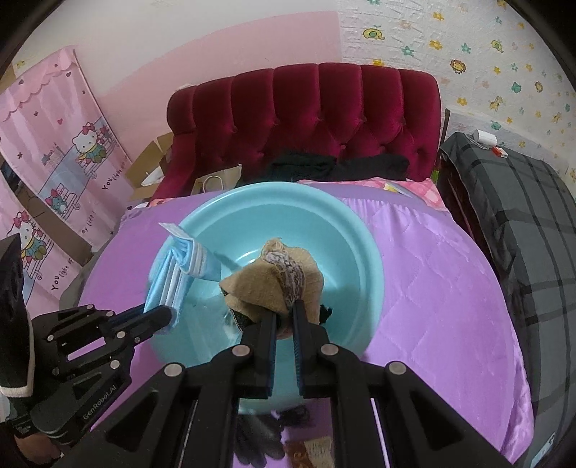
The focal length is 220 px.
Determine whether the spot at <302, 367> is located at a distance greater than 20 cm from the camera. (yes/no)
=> No.
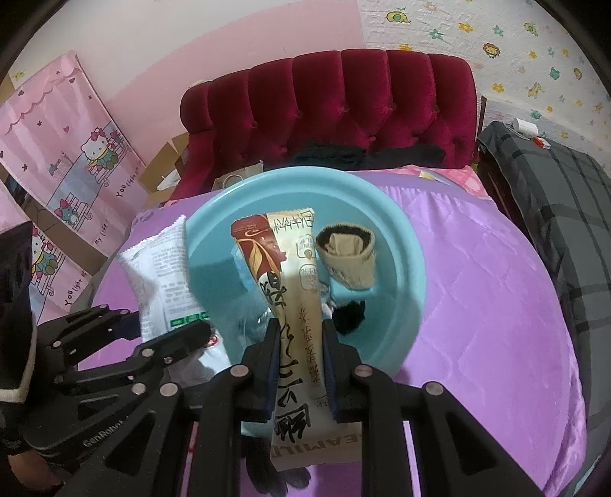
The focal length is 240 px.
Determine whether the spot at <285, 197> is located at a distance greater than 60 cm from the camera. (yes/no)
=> No.
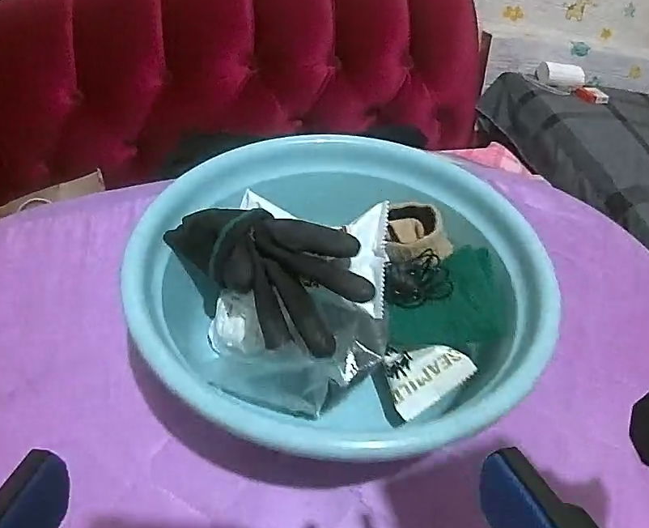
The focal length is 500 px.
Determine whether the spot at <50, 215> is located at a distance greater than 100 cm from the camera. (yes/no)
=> No.
